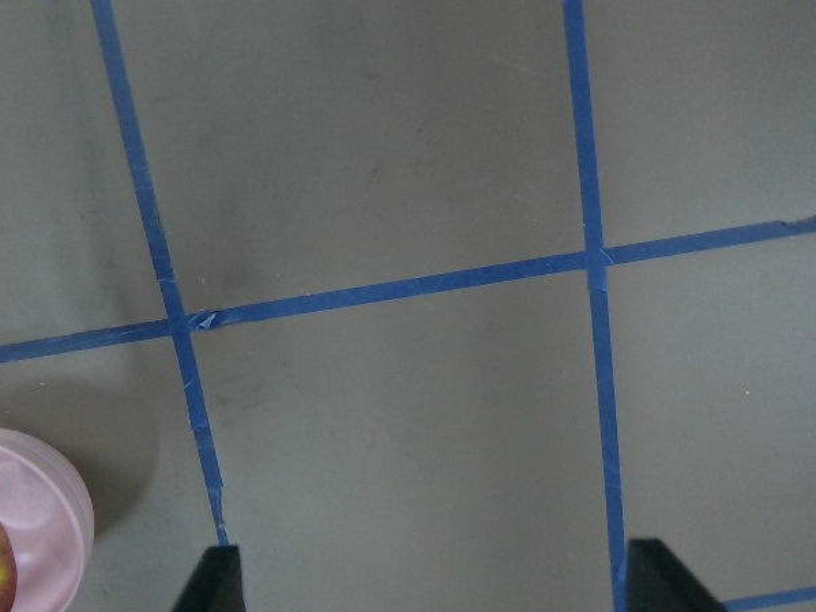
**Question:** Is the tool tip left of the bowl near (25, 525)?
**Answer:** no

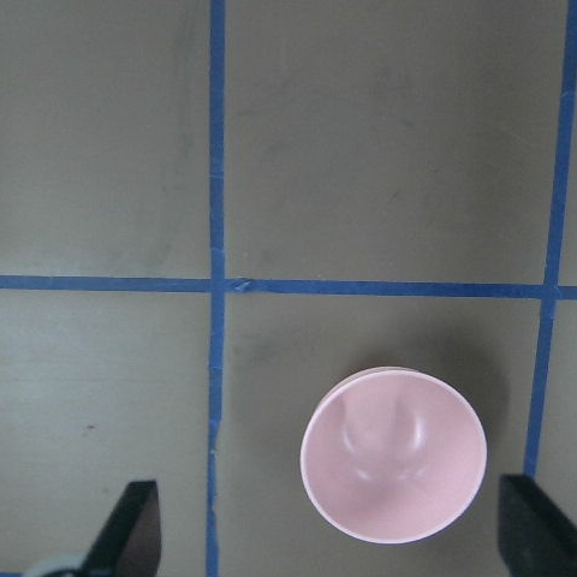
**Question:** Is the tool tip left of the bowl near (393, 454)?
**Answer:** yes

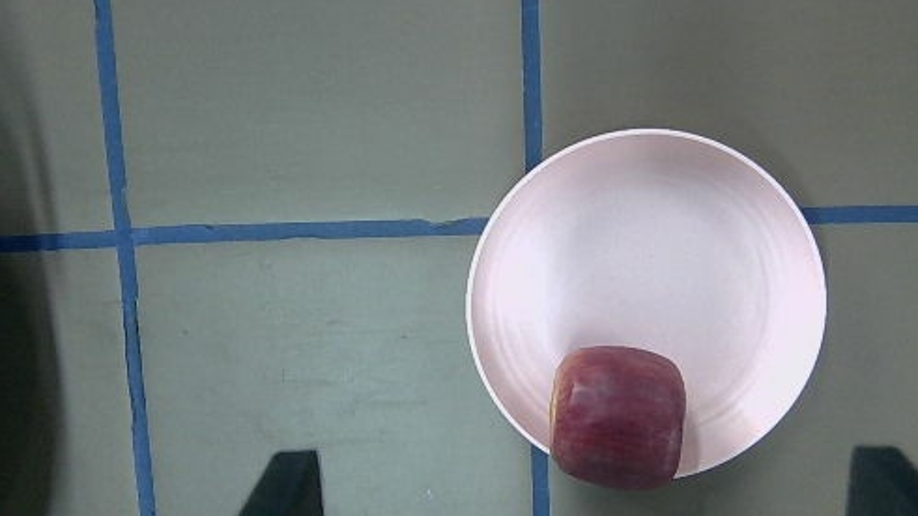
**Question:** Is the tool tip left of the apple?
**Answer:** yes

